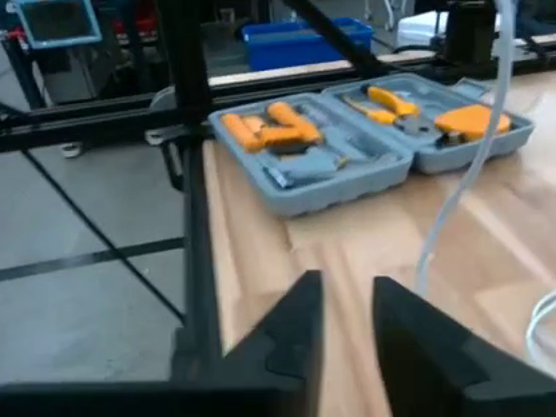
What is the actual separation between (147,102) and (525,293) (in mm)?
455

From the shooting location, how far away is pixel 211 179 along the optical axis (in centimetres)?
38.3

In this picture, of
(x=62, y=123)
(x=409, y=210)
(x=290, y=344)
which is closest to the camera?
(x=290, y=344)

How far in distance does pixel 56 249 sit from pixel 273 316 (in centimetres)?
174.6

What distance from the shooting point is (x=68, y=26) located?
1.924m

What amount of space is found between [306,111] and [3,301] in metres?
1.368

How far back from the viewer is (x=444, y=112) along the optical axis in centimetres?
39.5

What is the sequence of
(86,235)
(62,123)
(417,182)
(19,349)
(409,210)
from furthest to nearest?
(86,235)
(19,349)
(62,123)
(417,182)
(409,210)

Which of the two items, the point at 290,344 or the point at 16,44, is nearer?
the point at 290,344

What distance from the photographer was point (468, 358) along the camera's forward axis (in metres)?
0.062

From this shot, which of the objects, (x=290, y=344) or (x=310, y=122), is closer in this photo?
(x=290, y=344)

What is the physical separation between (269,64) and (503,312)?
176.0 cm

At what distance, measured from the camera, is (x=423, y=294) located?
24.0 centimetres

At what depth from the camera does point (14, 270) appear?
1.526 m

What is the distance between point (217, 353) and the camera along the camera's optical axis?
0.728ft

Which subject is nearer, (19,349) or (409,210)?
(409,210)

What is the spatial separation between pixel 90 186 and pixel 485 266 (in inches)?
78.96

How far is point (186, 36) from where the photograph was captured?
0.457m

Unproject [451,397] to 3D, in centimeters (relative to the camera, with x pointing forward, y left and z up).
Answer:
(5.9, -2.5, -2.7)

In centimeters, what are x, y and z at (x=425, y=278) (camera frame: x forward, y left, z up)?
(25.1, -8.8, -4.2)

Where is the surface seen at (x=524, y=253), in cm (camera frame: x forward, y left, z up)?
(25.9, -15.5, -2.8)

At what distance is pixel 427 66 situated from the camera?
1.757ft

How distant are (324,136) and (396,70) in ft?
0.634
